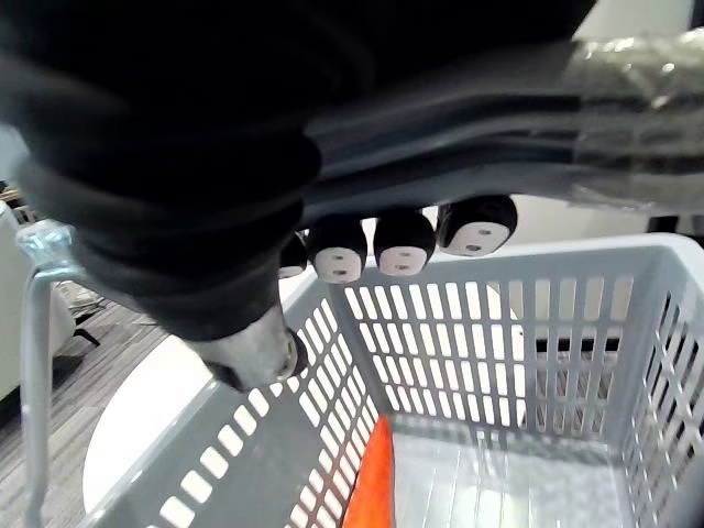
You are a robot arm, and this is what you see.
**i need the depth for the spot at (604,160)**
75 millimetres

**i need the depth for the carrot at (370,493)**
294 millimetres

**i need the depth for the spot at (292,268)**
111 millimetres

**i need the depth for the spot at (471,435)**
308 millimetres

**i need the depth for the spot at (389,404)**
336 millimetres

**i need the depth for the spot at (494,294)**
244 millimetres

